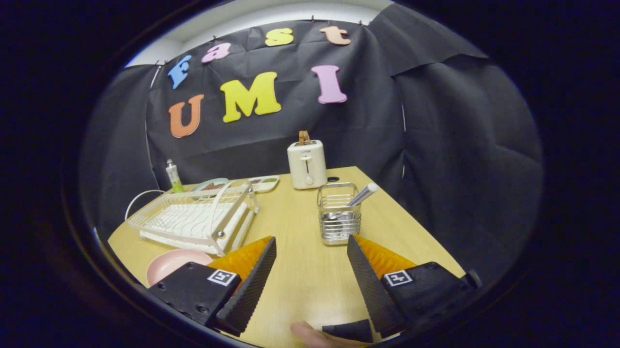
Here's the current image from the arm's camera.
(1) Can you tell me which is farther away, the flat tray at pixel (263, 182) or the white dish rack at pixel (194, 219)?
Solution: the flat tray
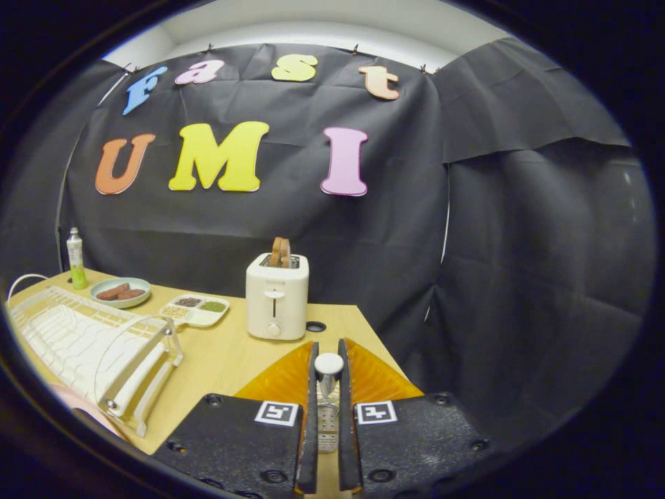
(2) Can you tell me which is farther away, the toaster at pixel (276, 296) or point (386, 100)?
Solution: point (386, 100)
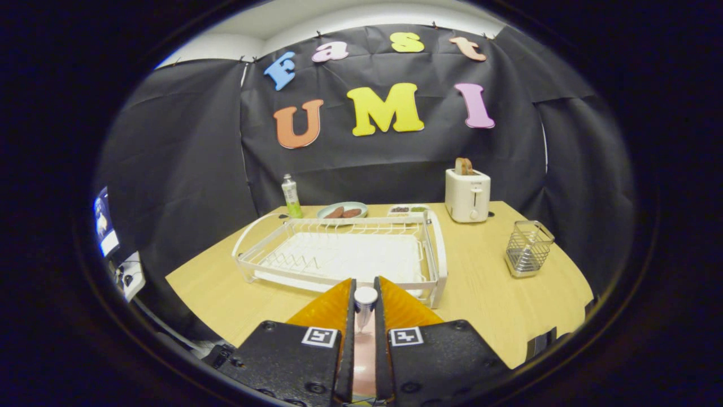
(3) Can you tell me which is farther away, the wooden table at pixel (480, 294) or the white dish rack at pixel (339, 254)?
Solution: the white dish rack
